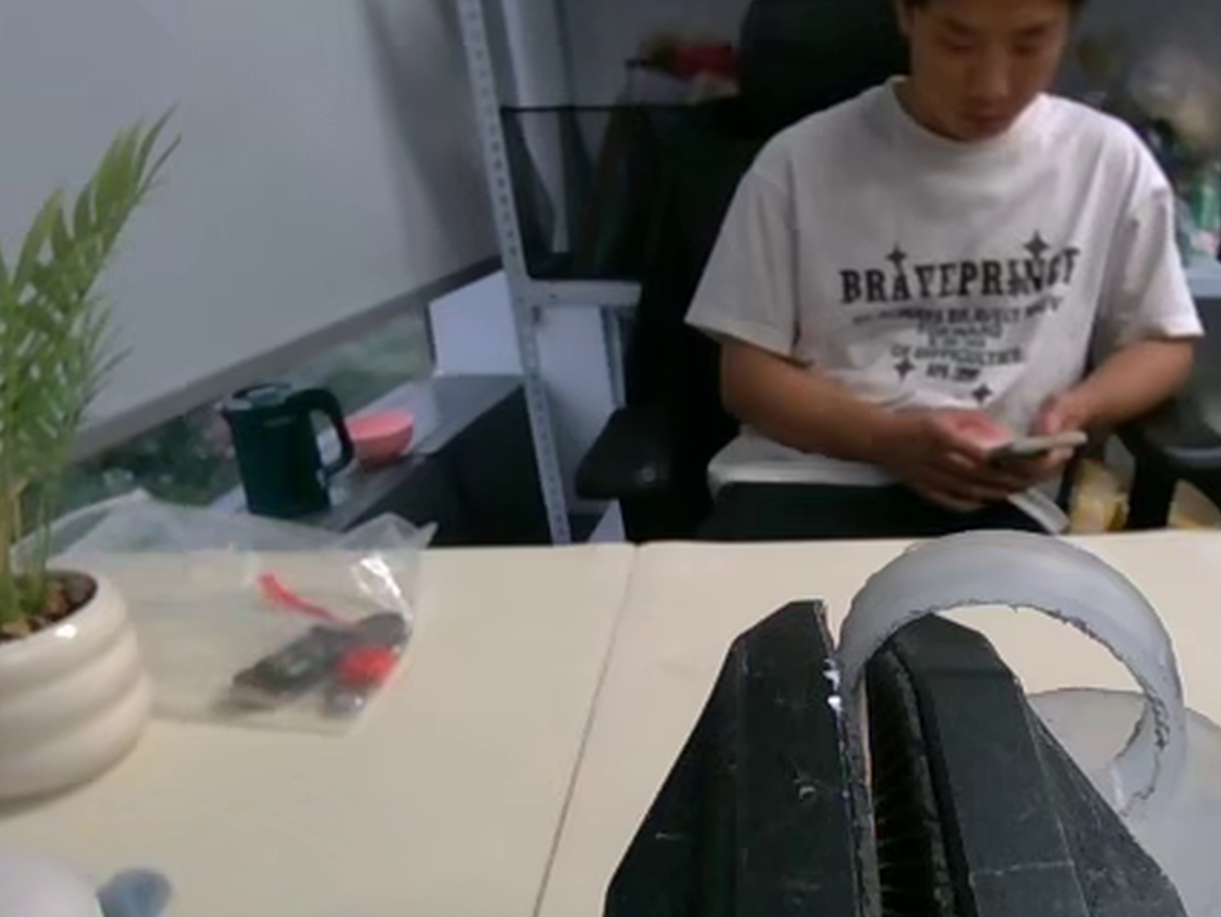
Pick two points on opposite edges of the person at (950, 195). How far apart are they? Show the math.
True size ~ 46.5 cm
Opposite edges: (711, 250), (1144, 151)
Size in the image = sqrt((1144 - 711)**2 + (250 - 151)**2) = 444 px
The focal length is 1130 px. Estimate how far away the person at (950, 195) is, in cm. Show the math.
Distance from the camera = focal length * true size / size in the image = 1130 * 46.5 / 444 = 118.3 cm
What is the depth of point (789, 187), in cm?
118.2
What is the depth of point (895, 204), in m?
1.159
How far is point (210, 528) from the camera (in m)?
0.616
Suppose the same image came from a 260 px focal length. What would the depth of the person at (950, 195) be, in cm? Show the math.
Distance from the camera = focal length * true size / size in the image = 260 * 46.5 / 444 = 27.2 cm
